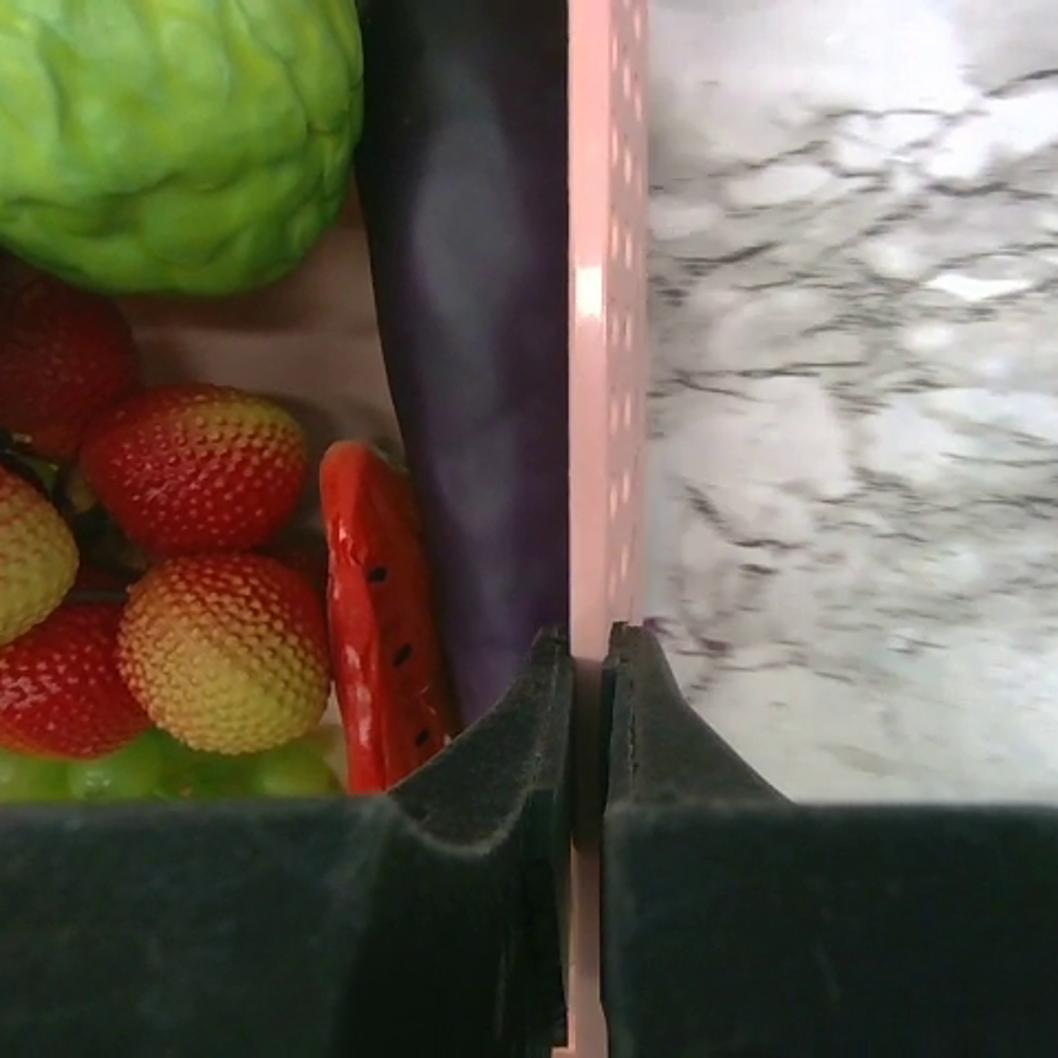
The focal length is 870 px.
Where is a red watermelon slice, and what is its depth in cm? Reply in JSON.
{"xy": [395, 695], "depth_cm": 16.1}
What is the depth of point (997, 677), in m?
0.207
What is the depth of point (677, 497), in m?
0.210
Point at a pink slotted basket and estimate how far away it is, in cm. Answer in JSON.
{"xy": [600, 155], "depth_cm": 11.2}
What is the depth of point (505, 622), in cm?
16.0
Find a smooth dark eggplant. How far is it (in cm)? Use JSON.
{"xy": [463, 153], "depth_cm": 14.7}
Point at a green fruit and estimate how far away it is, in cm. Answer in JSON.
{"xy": [144, 144], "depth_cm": 12.1}
